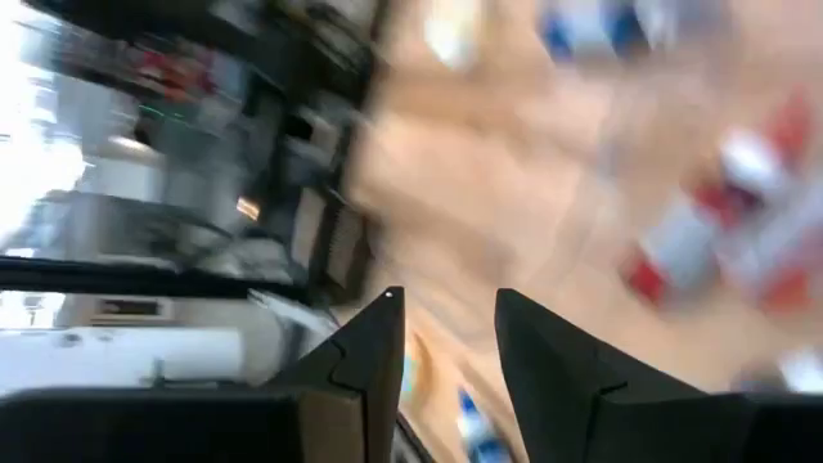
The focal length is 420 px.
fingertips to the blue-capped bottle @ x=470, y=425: right 3.7 centimetres, down 21.7 centimetres and forward 17.3 centimetres
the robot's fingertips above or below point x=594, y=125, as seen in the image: below
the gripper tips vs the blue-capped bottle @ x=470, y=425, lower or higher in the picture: higher
